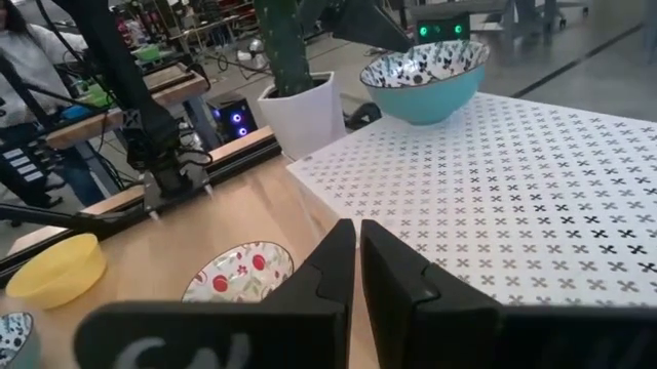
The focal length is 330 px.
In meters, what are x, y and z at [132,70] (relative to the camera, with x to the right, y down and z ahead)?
(-0.324, -0.197, 0.558)

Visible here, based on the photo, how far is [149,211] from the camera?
66.5cm

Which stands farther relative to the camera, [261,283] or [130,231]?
[130,231]

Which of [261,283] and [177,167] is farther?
[177,167]

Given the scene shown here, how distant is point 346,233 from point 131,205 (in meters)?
0.795

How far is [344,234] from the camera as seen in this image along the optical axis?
9.3 centimetres

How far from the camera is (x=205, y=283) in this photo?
41.0 cm

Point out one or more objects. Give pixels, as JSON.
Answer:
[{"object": "bowl", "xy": [426, 80]}]

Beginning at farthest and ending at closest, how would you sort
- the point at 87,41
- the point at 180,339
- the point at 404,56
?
the point at 87,41 → the point at 404,56 → the point at 180,339

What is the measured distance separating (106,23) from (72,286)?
1.389 ft

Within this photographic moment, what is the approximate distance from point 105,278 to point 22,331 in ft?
0.468

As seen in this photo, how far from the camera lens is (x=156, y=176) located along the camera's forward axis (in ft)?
2.141

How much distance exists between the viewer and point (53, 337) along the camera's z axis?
48.5cm

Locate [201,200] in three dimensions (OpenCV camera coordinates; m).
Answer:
(-0.262, 0.029, 0.708)

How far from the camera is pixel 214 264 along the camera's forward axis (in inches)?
16.78

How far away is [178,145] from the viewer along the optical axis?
0.650 meters

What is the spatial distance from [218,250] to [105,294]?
0.193 m

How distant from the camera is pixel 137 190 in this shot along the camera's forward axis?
0.786m
